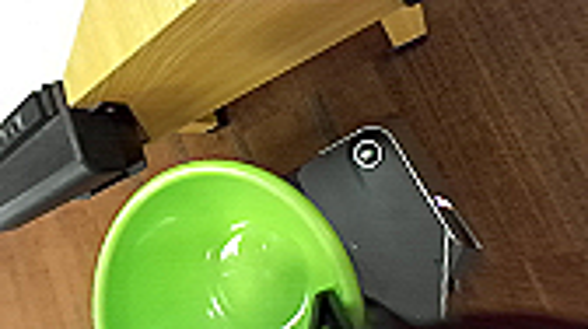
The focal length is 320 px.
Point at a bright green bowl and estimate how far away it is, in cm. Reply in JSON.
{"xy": [222, 253], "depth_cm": 18.1}
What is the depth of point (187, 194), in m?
0.170
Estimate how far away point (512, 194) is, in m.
0.762
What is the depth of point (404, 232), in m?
0.600
